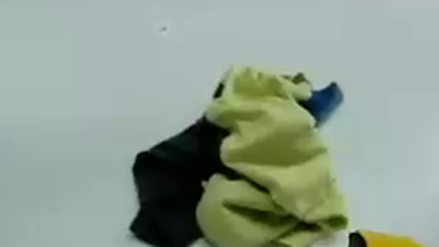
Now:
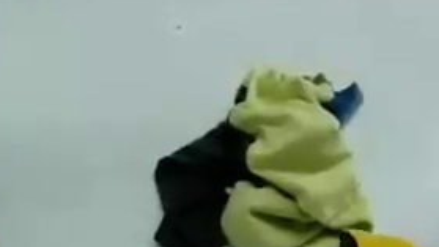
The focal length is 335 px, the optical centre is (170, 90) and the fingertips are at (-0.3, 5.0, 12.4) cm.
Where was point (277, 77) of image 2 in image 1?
[254, 75]
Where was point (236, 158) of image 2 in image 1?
[212, 152]
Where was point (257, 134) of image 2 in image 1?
[231, 129]
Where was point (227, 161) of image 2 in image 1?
[203, 155]
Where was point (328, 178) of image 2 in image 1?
[301, 172]
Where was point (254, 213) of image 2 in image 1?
[228, 205]
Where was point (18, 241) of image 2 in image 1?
[4, 237]
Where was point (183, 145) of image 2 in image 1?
[161, 141]
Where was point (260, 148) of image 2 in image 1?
[234, 142]
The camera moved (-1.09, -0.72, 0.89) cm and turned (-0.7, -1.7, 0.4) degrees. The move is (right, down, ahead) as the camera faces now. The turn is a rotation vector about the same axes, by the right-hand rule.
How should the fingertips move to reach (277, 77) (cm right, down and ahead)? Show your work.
In image 1: (254, 75)
Lens distortion: too large to triangulate
Depth ≈ 32.9 cm
Right of the camera ≈ 10.9 cm
Down from the camera ≈ -1.3 cm
From the fingertips = (right, down, depth) - fingertips = (10.9, -1.3, 32.9) - (-0.3, 5.0, 12.4) = (11.2, -6.3, 20.5) cm
Between the fingers? no
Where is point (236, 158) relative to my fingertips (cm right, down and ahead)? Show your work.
In image 1: (212, 152)
Lens distortion: small
Without the rotation = (212, 152) rotated by (0.7, 1.7, -0.4) degrees = (222, 148)
Disparity in x = 222 - 236 = -14 px
Pixels from centre = 222 - 170 = 52 px
Depth = (focal length * move right - pixels from centre * move ahead) / disparity = (335 * (-1.09) - 52 * 0.89) / (-14) = (-365.15 - 46.28) / (-14) = -411.43 / (-14) = 29.4 cm
Right of the camera ≈ 6.0 cm
Down from the camera ≈ 6.1 cm
From the fingertips = (right, down, depth) - fingertips = (6.0, 6.1, 29.4) - (-0.3, 5.0, 12.4) = (6.3, 1.1, 17.0) cm
Between the fingers? no
